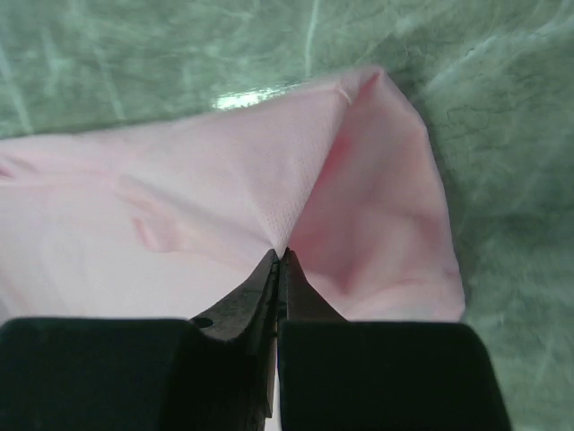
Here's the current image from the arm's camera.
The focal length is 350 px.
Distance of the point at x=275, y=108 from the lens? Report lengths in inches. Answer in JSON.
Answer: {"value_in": 7.4}
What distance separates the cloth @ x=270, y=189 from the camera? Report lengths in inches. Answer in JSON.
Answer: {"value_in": 8.2}
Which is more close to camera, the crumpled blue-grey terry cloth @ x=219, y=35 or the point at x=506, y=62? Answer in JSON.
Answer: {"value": null}
